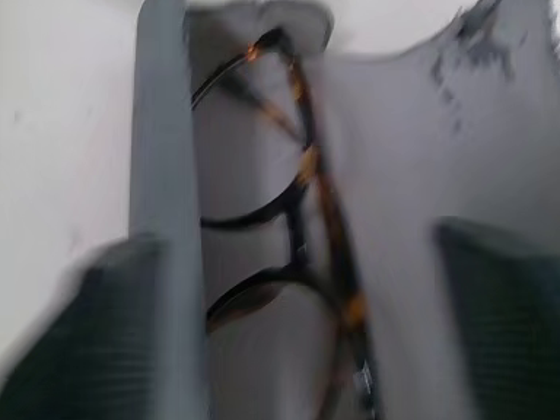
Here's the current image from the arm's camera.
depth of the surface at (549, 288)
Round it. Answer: Around 7 cm.
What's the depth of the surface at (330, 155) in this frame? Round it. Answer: 18 cm, roughly.
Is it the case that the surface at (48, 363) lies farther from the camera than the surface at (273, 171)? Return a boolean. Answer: False
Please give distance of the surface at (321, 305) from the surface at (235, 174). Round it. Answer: They're about 5 cm apart.
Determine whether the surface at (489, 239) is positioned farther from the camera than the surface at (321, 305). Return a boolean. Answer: False
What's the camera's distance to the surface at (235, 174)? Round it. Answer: The camera is 17 cm from the surface at (235, 174).
